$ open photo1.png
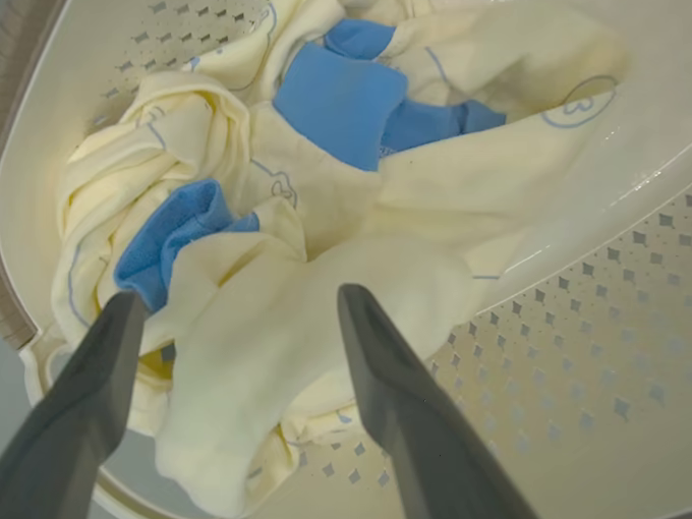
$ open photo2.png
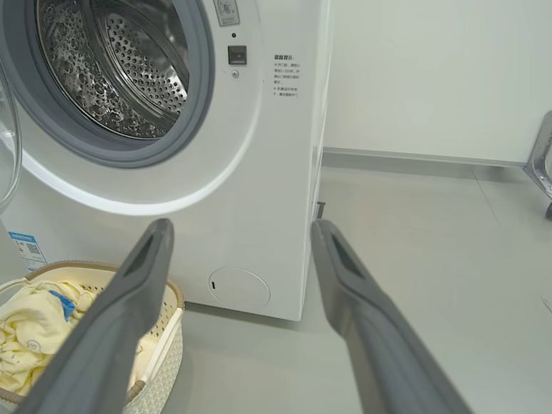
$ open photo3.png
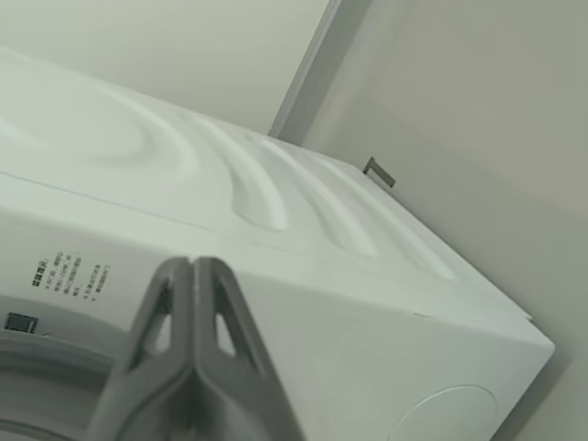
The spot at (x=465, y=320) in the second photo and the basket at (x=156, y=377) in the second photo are 56.3 centimetres apart.
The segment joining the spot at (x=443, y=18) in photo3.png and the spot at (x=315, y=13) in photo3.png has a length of 20.9 centimetres.
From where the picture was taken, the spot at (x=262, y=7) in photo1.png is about 22.9 centimetres away.
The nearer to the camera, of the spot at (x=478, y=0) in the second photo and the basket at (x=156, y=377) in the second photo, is the basket at (x=156, y=377) in the second photo.
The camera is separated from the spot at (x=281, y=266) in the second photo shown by 55.6 centimetres.
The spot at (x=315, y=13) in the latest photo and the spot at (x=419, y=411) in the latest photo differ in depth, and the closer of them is the spot at (x=419, y=411) in the latest photo.
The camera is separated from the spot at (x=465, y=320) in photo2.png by 68.2 centimetres.
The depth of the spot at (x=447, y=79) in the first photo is 23.3 centimetres.
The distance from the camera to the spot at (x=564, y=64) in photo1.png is 23.2 centimetres.
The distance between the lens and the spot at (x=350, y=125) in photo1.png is 21.6 centimetres.
